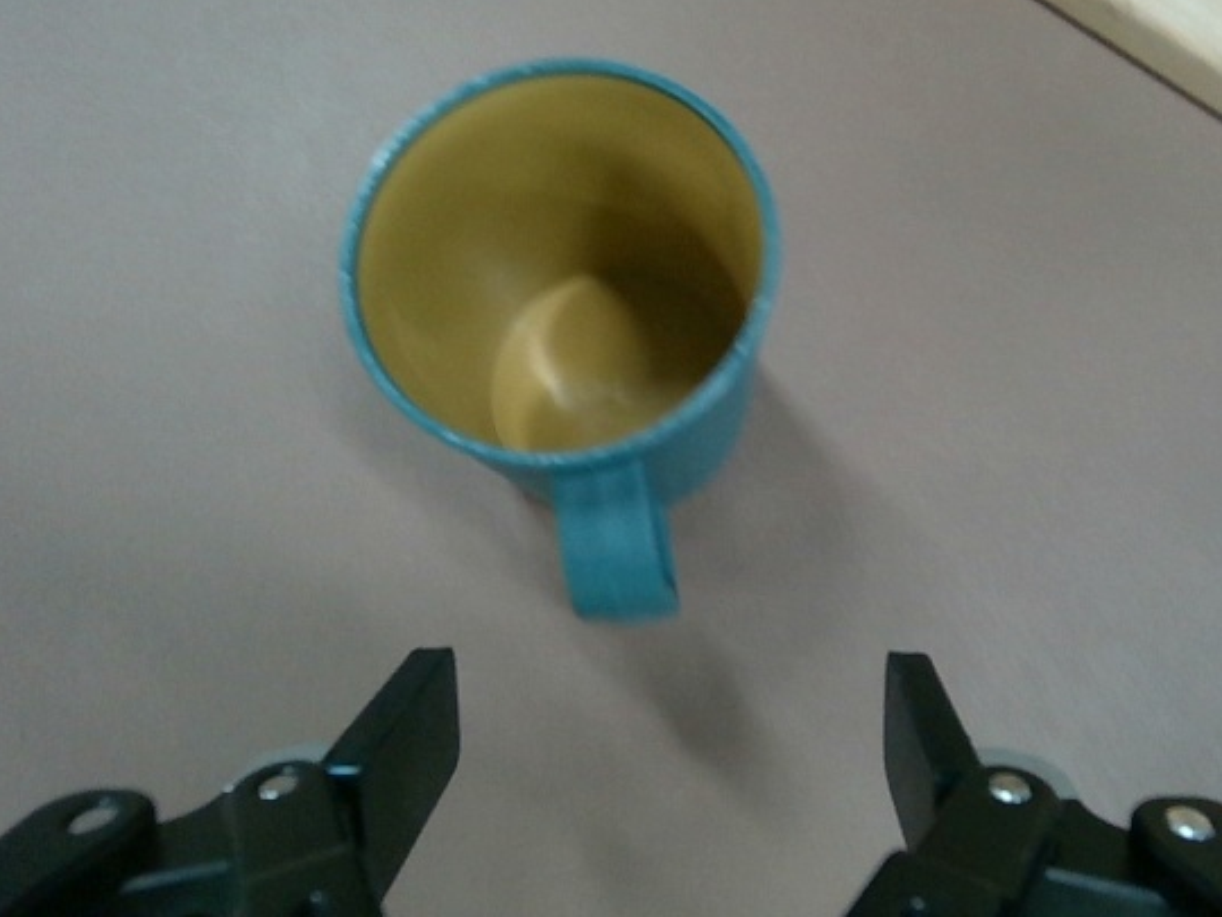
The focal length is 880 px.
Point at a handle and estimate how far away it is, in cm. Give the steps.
Location: (609, 515)
Edge pixels: (562, 551), (667, 535)
Size in pixels = √((667 − 562)² + (551 − 535)²) = 106 px
True size ≈ 1.9 cm
Depth = focal length × true size / size in pixels = 880 × 1.9 / 106 = 15.8 cm
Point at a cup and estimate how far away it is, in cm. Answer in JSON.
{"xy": [560, 259], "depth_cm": 24.3}
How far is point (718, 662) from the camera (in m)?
0.232
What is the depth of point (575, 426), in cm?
25.1
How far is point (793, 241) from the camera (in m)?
0.269
